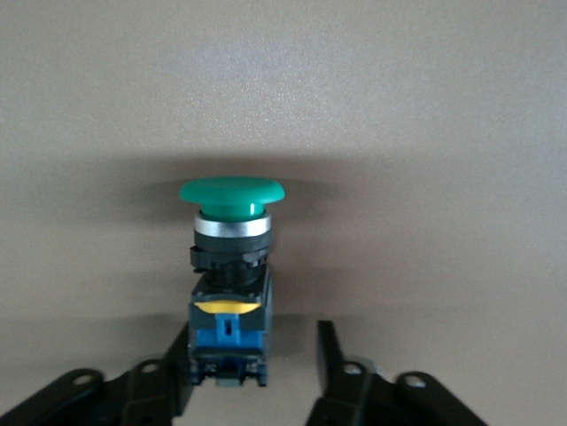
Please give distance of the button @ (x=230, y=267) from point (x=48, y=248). ~9.1 cm.
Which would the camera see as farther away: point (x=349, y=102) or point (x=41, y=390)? Point (x=349, y=102).
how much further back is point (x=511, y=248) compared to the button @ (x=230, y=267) ~3.3 cm.
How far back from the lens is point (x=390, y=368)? ~17.0 cm.
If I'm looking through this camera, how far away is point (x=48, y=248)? ~15.3 cm.
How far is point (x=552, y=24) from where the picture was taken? ~13.9 cm.
